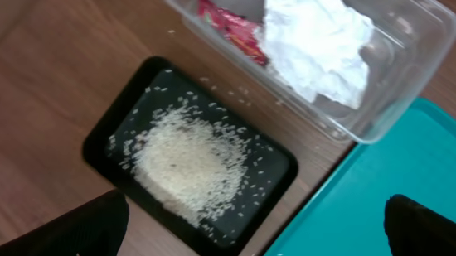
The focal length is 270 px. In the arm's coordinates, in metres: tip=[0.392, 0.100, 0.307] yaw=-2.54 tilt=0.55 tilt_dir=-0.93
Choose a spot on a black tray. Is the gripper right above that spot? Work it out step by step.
Black tray: at (219, 242)
Going straight down, the gripper lands at: (262, 152)
Error right in the image ≈ -0.063 m
Error up in the image ≈ -0.135 m
Image right, in the arm's axes = (cos(yaw), sin(yaw)) = (cos(-2.54), sin(-2.54)) = (-0.824, -0.566)
Image up, in the arm's axes = (-sin(yaw), cos(yaw)) = (0.566, -0.824)
Move = error right × image right + error up × image up = -0.063 × (-0.824, -0.566) + (-0.135) × (0.566, -0.824) = (-0.024, 0.147) m
Goal = tip + move = (0.392, 0.100) + (-0.024, 0.147) = (0.368, 0.247) m
Length of the move = √((-0.024)² + 0.147²) = 0.149 m
Lined up (within 0.02 m)? 0.149 ≥ 0.02, so no
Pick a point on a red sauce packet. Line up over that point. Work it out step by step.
Red sauce packet: at (230, 23)
Going straight down, the gripper lands at: (262, 152)
Error right in the image ≈ -0.050 m
Error up in the image ≈ 0.191 m
Image right, in the arm's axes = (cos(yaw), sin(yaw)) = (cos(-2.54), sin(-2.54)) = (-0.824, -0.566)
Image up, in the arm's axes = (-sin(yaw), cos(yaw)) = (0.566, -0.824)
Move = error right × image right + error up × image up = -0.050 × (-0.824, -0.566) + 0.191 × (0.566, -0.824) = (0.149, -0.129) m
Goal = tip + move = (0.392, 0.100) + (0.149, -0.129) = (0.541, -0.029) m
Length of the move = √(0.149² + (-0.129)²) = 0.197 m
Already lined up (within 0.02 m)? 0.197 ≥ 0.02, so no
